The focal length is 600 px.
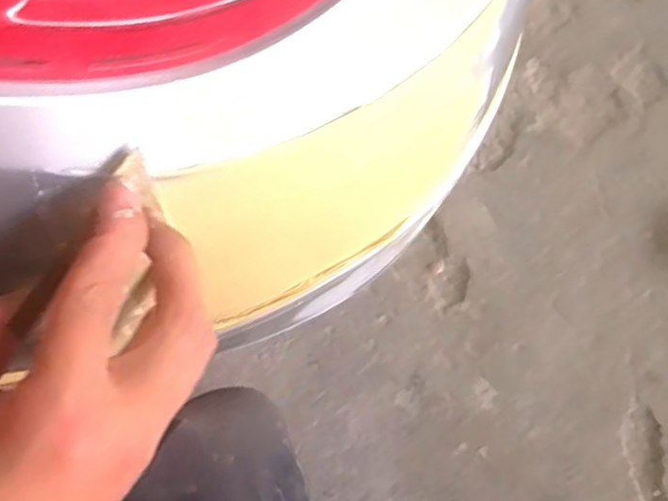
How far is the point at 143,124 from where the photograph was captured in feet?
0.760

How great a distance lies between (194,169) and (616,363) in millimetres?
774

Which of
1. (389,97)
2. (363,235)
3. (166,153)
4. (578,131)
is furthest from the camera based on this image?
(578,131)

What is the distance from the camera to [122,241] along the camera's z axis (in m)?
0.213

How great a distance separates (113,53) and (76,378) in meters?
0.110

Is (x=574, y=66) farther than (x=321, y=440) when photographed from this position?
Yes

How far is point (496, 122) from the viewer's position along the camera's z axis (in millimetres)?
1044

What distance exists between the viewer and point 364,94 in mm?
282

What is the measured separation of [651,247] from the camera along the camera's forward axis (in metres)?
0.917

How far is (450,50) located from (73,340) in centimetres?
22.5

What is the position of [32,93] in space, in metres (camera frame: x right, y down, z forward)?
(-0.101, -0.053, 0.204)

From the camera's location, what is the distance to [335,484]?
0.793 m

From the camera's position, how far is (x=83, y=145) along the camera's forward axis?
22.2cm

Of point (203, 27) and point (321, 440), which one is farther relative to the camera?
point (321, 440)

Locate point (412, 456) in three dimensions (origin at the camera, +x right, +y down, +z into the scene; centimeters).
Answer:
(10.6, 27.4, 80.4)

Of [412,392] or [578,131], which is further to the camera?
[578,131]

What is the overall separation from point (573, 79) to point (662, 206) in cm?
29.1

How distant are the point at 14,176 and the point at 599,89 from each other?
42.29 inches

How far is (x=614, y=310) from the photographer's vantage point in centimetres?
87.7

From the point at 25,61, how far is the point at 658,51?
118.6 centimetres

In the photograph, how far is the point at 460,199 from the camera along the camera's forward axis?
3.207 ft

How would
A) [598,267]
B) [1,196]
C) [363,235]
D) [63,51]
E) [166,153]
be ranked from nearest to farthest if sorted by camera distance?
[63,51]
[1,196]
[166,153]
[363,235]
[598,267]

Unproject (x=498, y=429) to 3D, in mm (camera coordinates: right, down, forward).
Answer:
(223, 242, 809)
